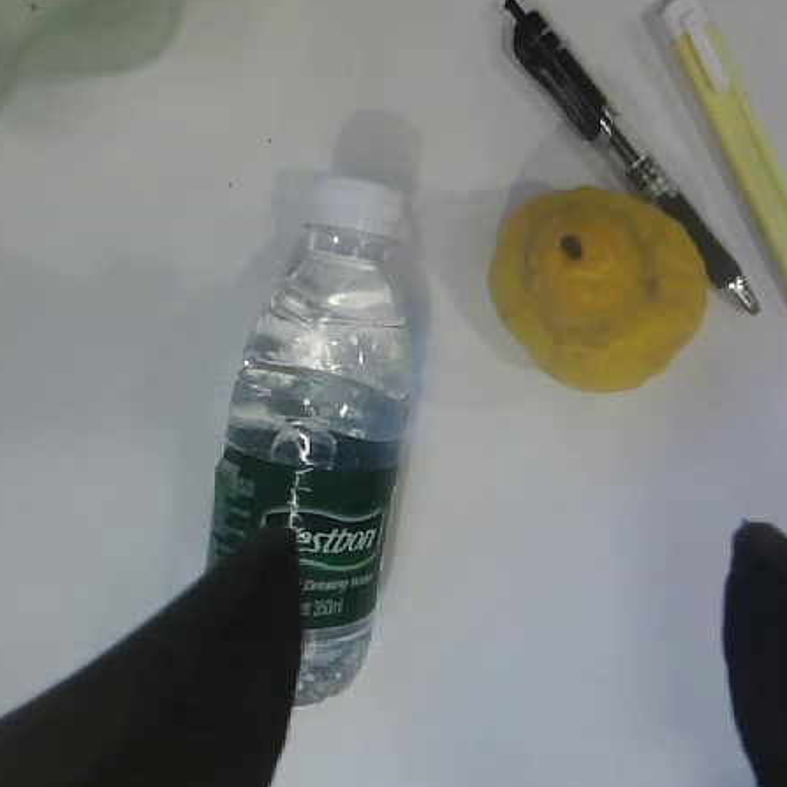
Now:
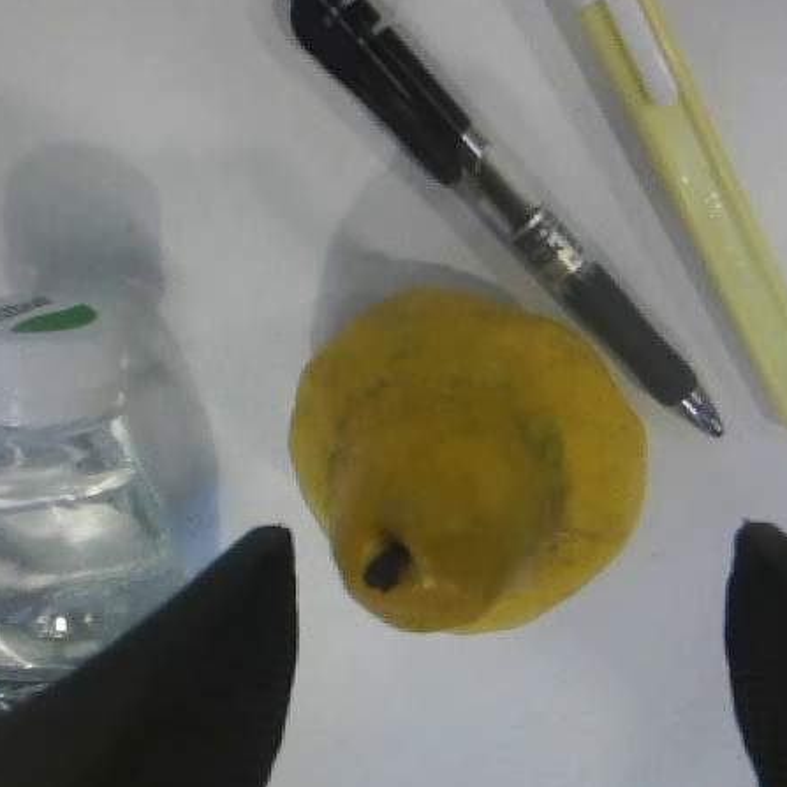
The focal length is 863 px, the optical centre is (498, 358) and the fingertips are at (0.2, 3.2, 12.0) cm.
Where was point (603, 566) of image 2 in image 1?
[680, 338]
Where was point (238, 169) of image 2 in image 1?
[468, 129]
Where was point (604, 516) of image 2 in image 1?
[683, 296]
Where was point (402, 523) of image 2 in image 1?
[577, 234]
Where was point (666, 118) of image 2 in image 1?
[723, 102]
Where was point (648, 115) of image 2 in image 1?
[712, 100]
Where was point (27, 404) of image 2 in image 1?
[366, 213]
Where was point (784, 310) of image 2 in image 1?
out of view
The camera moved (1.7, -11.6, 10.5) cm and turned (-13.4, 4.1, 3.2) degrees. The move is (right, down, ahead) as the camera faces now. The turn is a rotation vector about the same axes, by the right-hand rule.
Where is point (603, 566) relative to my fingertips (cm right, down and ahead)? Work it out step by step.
Same point in image 1: (680, 338)
Lens distortion: small
Without the rotation = (680, 338) rotated by (13.4, -4.1, -3.2) degrees = (614, 124)
Shift in y = 124 − 566 = -442 px
Pixels from centre = 124 − 358 = -234 px
Depth = (focal length × move down − pixels from centre × move ahead) ÷ shift = (863 × (-11.6) − (-234) × 10.5) ÷ (-442) = (-10010.8 − (-2457)) ÷ (-442) = -7553.8 ÷ (-442) = 17.1 cm
Right of the camera = (x − centre x) × depth ÷ focal length = (603 − 498) × 17.1 ÷ 863 = 2.1 cm
Down from the camera = (y − centre y) × depth ÷ focal length = (566 − 358) × 17.1 ÷ 863 = 4.1 cm
Offset = (right, down, depth) − fingertips = (2.1, 4.1, 17.1) − (0.2, 3.2, 12.0) = (1.9, 0.9, 5.1) cm
Between the fingers? no
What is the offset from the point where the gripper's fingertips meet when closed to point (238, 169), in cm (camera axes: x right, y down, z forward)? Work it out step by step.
Same point in image 1: (468, 129)
Lens distortion: small
Without the rotation = (468, 129) rotated by (13.4, -4.1, -3.2) degrees = (380, -104)
Shift in y = -104 − 169 = -273 px
Pixels from centre = -104 − 358 = -462 px
Depth = (focal length × move down − pixels from centre × move ahead) ÷ shift = (863 × (-11.6) − (-462) × 10.5) ÷ (-273) = (-10010.8 − (-4851)) ÷ (-273) = -5159.8 ÷ (-273) = 18.9 cm
Right of the camera = (x − centre x) × depth ÷ focal length = (238 − 498) × 18.9 ÷ 863 = -5.7 cm
Down from the camera = (y − centre y) × depth ÷ focal length = (169 − 358) × 18.9 ÷ 863 = -4.1 cm
Offset = (right, down, depth) − fingertips = (-5.7, -4.1, 18.9) − (0.2, 3.2, 12.0) = (-5.9, -7.3, 6.9) cm
Between the fingers? no
